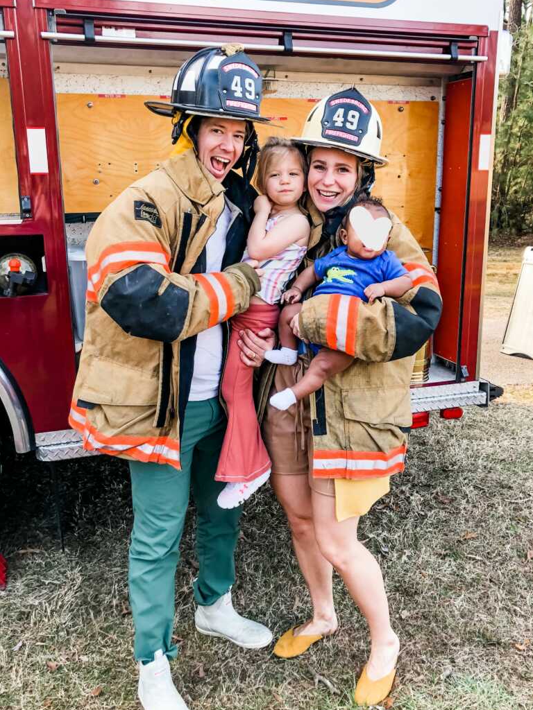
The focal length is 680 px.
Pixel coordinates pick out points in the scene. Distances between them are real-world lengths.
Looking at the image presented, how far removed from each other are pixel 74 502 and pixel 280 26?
2.68 m

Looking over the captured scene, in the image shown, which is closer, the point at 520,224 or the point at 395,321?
the point at 395,321

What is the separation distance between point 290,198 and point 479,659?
1.89 m

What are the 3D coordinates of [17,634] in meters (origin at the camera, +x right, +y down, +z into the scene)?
(-1.00, 1.13, 2.79)

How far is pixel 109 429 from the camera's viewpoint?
6.67 feet

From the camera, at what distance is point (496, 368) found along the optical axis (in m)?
6.40

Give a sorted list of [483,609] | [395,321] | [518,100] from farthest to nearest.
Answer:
[518,100] → [483,609] → [395,321]

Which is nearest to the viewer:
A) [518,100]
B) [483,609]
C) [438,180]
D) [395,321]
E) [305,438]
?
[395,321]

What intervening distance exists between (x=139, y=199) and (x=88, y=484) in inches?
100

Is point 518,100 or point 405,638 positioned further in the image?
point 518,100

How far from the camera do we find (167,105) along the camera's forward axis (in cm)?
205

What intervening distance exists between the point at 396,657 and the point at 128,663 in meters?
1.01

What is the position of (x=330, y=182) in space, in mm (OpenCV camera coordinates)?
(203, -555, 2153)

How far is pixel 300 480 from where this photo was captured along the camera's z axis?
94.7 inches

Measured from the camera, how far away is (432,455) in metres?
4.43

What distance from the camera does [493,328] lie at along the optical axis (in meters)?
8.05

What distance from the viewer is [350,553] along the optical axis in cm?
228

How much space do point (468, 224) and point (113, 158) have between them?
1.78 m

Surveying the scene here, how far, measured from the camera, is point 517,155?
47.9 feet

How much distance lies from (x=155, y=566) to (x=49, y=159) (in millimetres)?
1611

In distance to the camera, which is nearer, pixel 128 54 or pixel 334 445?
pixel 334 445

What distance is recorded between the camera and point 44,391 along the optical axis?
9.48ft

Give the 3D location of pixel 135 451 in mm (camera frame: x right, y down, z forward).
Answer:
(-396, 291, 2074)
